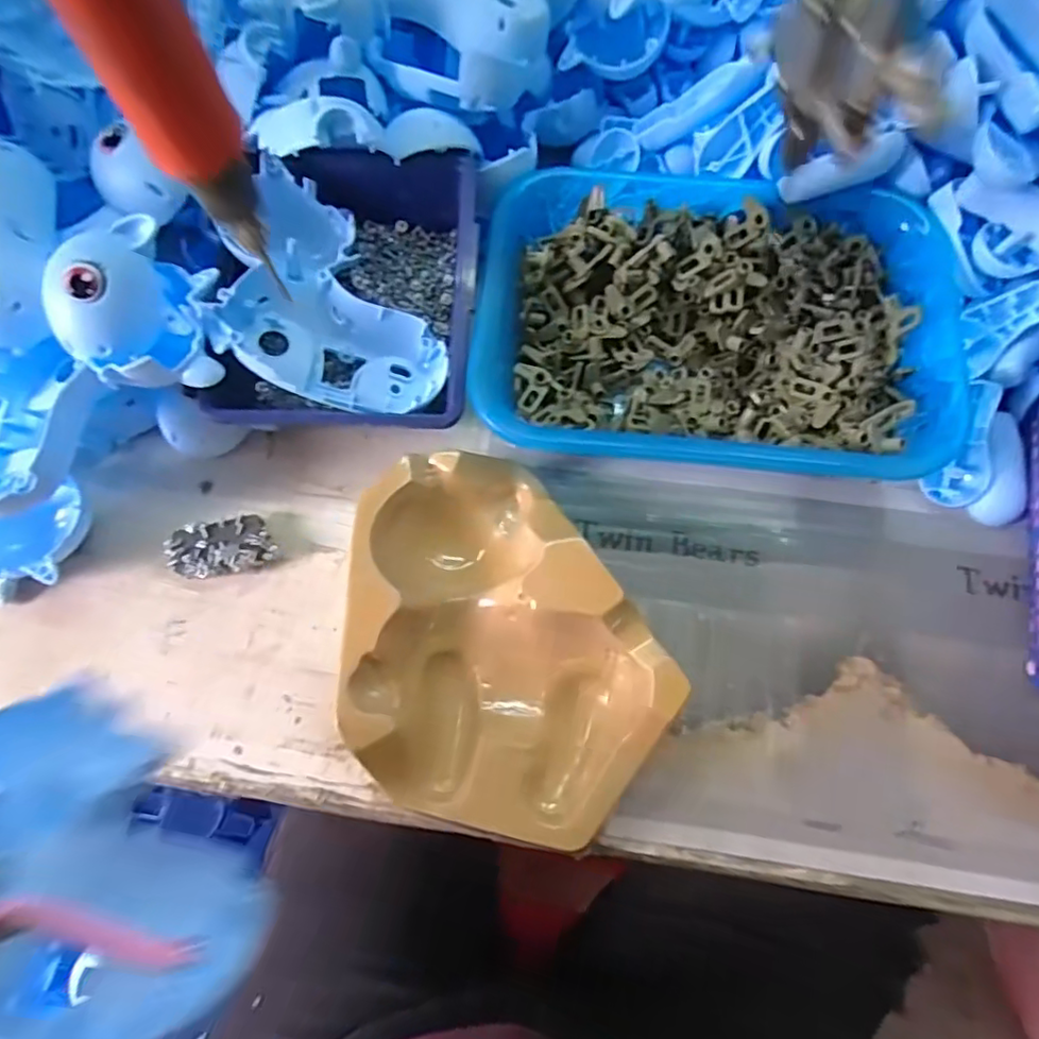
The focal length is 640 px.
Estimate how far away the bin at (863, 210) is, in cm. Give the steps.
Opposite edges: (475, 310), (963, 339)
Actual size ≈ 28.9 cm
Size in pixels = √((963 − 475)² + (339 − 310)²) = 489 px
Distance from the camera = focal length × actual size ÷ size in pixels = 640 × 28.9 ÷ 489 = 37.8 cm
